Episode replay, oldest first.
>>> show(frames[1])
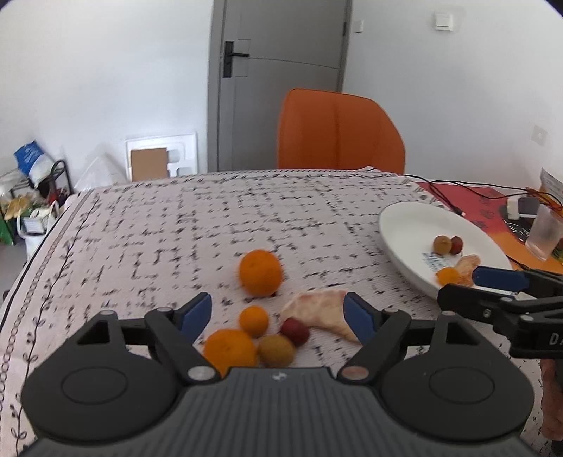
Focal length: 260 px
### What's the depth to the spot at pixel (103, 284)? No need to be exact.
22 centimeters

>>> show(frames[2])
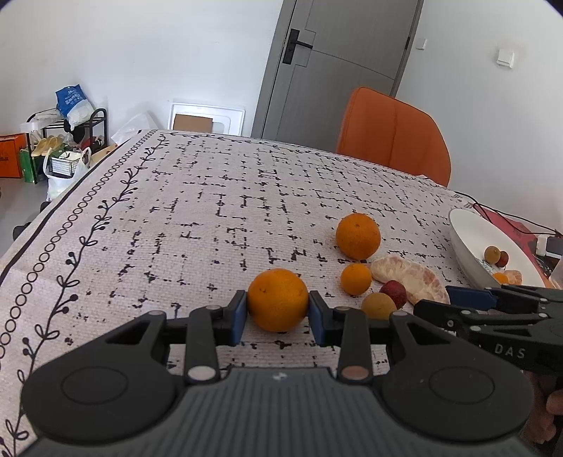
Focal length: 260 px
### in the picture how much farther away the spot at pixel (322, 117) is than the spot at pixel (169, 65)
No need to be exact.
32 centimeters

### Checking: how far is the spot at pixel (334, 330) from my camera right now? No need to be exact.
10 centimeters

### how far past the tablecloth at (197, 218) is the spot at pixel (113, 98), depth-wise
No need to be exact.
105 centimeters

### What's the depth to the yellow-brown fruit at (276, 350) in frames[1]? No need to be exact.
17 centimeters

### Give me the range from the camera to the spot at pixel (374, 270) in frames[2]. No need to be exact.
22 centimeters

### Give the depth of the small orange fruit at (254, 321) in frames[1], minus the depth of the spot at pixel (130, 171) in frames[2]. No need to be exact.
-8 centimeters

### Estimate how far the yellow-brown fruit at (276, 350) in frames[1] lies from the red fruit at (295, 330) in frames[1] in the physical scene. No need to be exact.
2 centimeters

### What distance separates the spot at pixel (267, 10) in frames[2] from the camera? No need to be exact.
110 centimeters

